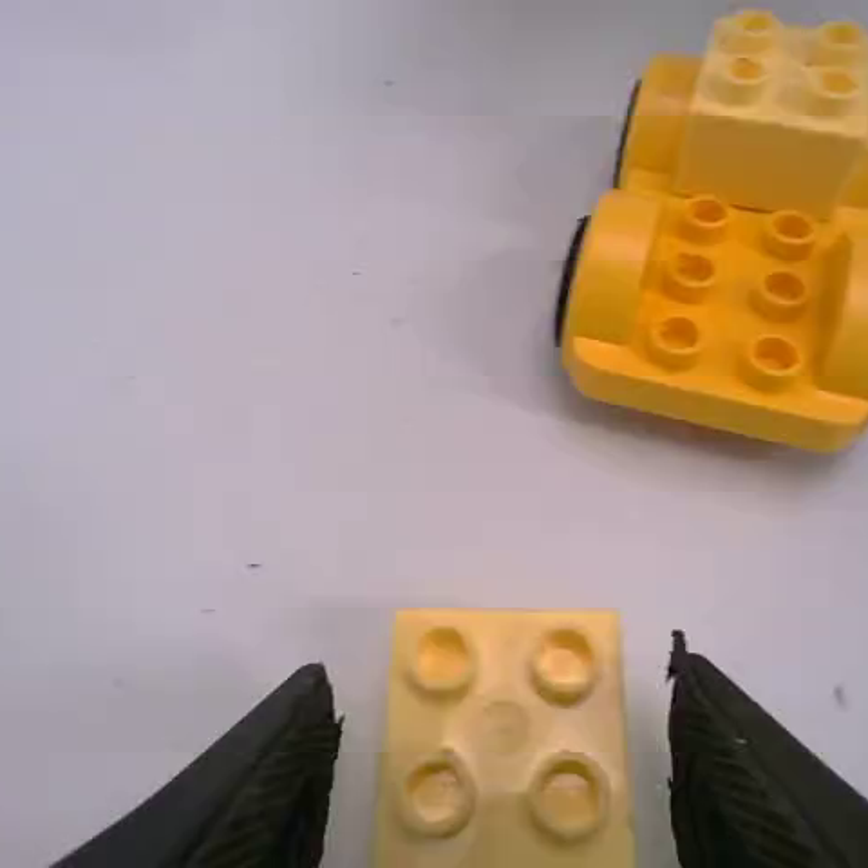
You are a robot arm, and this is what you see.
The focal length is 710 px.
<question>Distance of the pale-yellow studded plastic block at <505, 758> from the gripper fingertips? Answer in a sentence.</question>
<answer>The gap from the gripper tips to the pale-yellow studded plastic block at <505, 758> is around 1 centimetre.</answer>
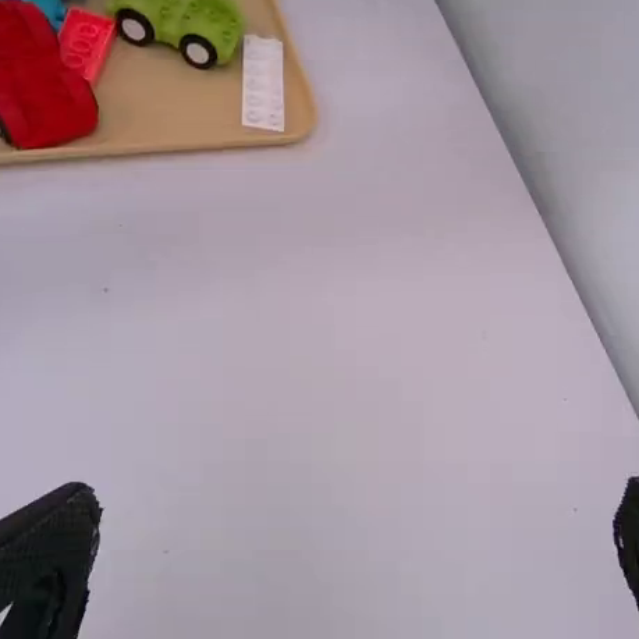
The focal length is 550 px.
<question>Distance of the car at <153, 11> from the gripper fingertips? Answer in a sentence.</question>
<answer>The gap from the gripper tips to the car at <153, 11> is around 43 centimetres.</answer>
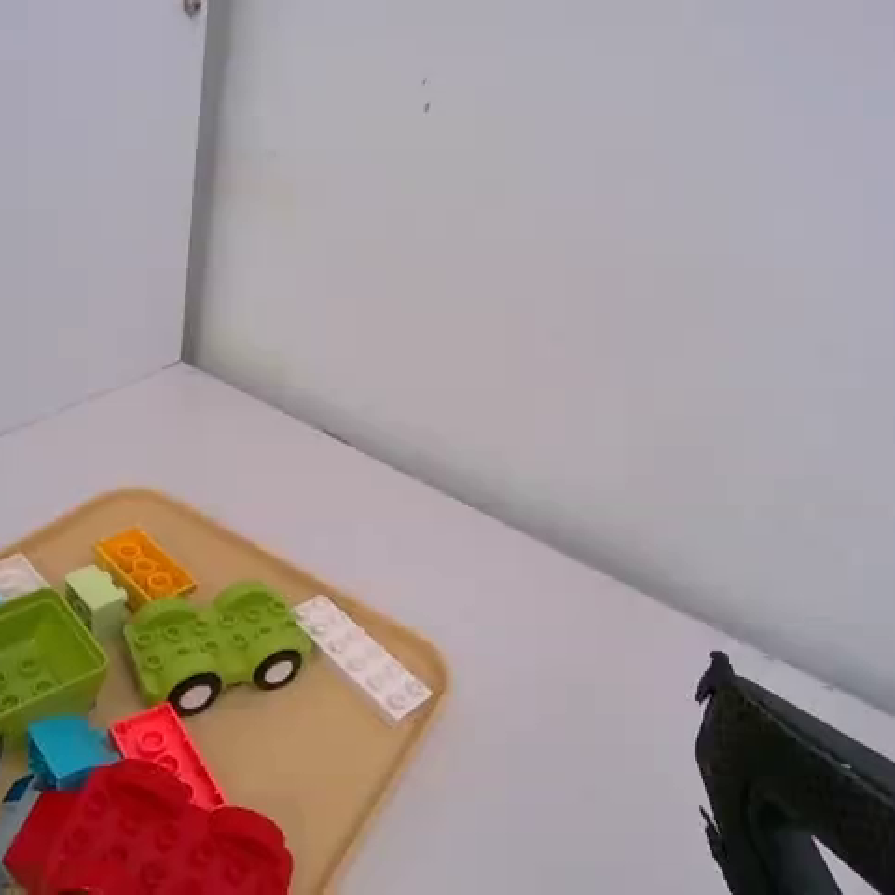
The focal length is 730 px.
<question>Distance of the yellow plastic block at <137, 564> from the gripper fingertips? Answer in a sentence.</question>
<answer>The gap from the gripper tips to the yellow plastic block at <137, 564> is around 37 centimetres.</answer>
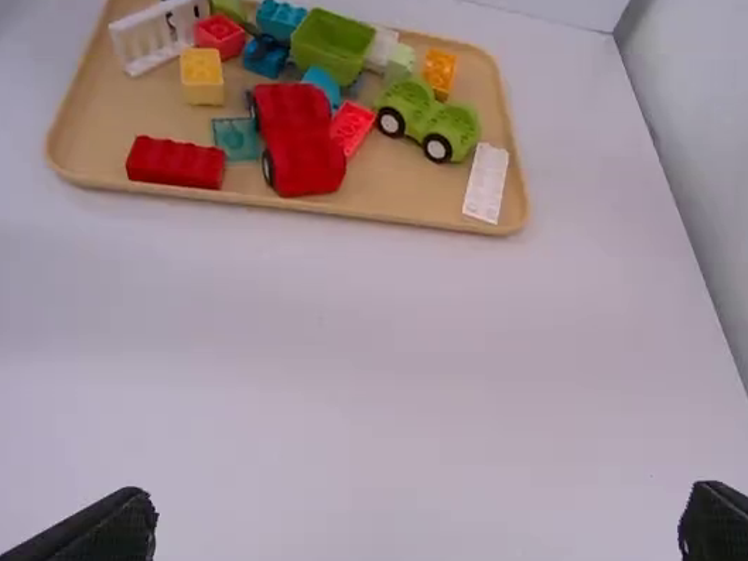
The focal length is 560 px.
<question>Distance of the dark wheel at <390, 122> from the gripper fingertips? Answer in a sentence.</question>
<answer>The gap from the gripper tips to the dark wheel at <390, 122> is around 45 centimetres.</answer>
